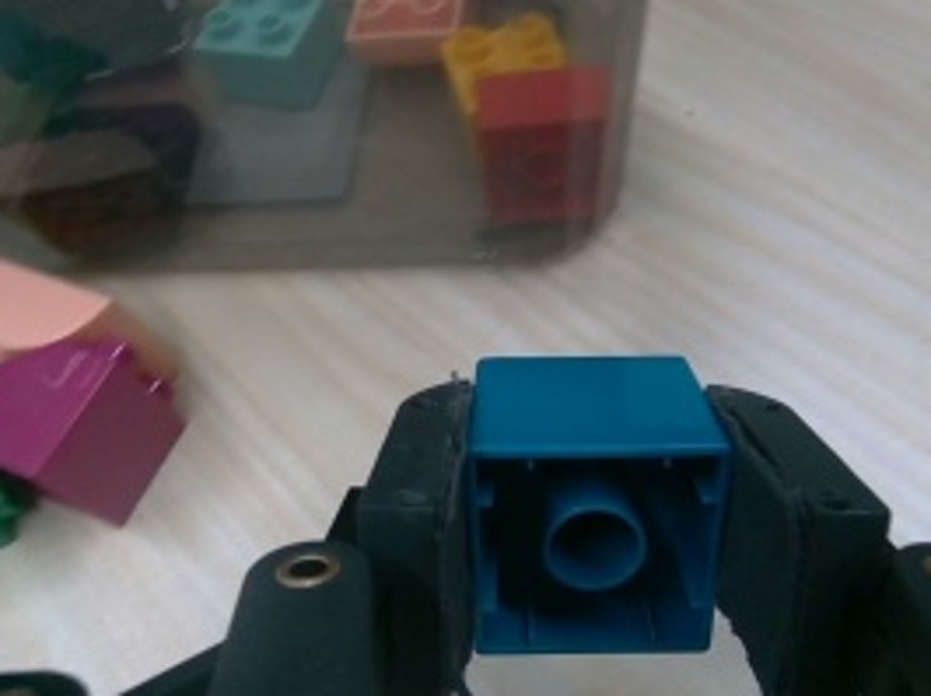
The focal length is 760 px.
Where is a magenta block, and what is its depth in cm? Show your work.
Pixel: (57, 417)
Edge pixels: (27, 479), (92, 343)
Span in the image = sqrt((92 - 27)^2 + (479 - 343)^2) = 151 px
Physical span: about 3.1 cm
Distance = focal length * physical span / span in the image = 760 * 3.1 / 151 = 15.6 cm
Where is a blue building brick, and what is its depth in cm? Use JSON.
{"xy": [600, 449], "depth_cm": 8.7}
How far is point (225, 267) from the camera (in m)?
0.21
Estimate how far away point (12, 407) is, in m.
0.16
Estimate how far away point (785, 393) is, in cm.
17.6
